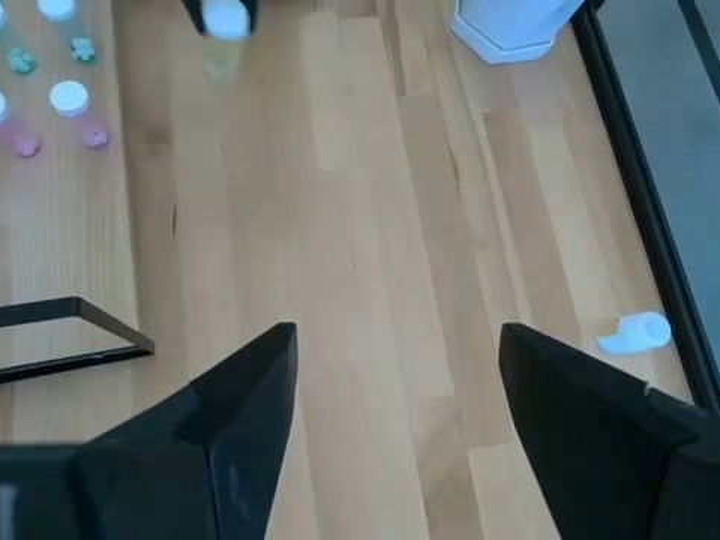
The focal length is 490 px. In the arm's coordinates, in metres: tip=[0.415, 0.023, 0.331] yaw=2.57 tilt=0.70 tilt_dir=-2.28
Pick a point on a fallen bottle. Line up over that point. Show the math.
Fallen bottle: pixel (635, 333)
Where the gripper would land: (313, 413)
Error right in the picture ~ 0.285 m
Error up in the picture ~ 0.067 m
Picture right, in the arm's axes = (cos(yaw), sin(yaw)) = (cos(2.57), sin(2.57)) = (-0.841, 0.541)
Picture up, in the arm's axes = (-sin(yaw), cos(yaw)) = (-0.541, -0.841)
Move = error right * picture right + error up * picture up = 0.285 * (-0.841, 0.541) + 0.067 * (-0.541, -0.841) = (-0.276, 0.098) m
Target = tip + move = (0.415, 0.023) + (-0.276, 0.098) = (0.139, 0.121) m
Distance to move = sqrt((-0.276)**2 + 0.098**2) = 0.293 m
Lined up already (within 0.02 m)? 0.293 >= 0.02, so no
